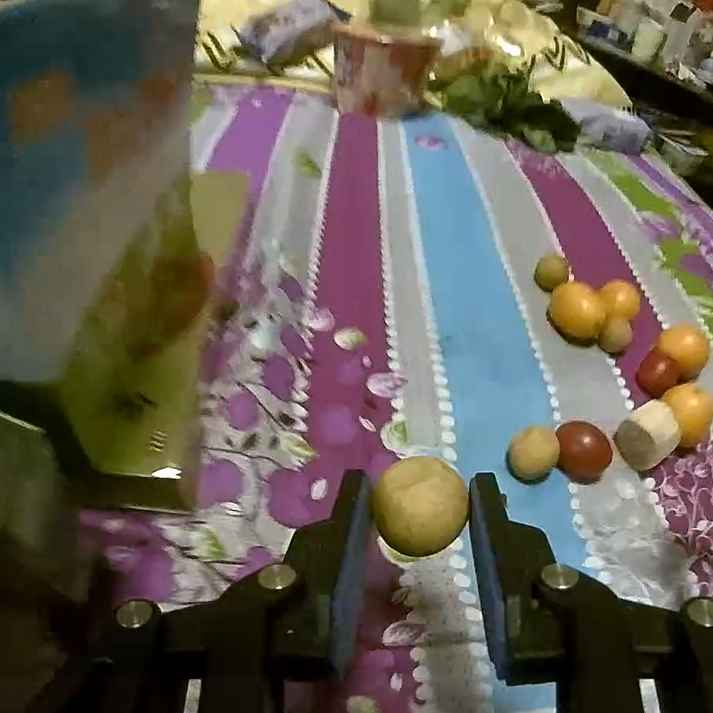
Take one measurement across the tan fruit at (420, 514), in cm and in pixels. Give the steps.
Real size ≈ 2.5 cm
Edges: (414, 456), (425, 556)
Size in pixels = √((425 − 414)² + (556 − 456)²) = 101 px
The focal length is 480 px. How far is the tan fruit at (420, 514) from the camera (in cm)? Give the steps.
Depth = focal length × real size ÷ size in pixels = 480 × 2.5 ÷ 101 = 11.9 cm
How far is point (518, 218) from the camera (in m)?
0.40
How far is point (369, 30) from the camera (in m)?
0.45
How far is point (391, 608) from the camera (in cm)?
17.4
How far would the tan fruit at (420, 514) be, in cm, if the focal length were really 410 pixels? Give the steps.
Depth = focal length × real size ÷ size in pixels = 410 × 2.5 ÷ 101 = 10.1 cm
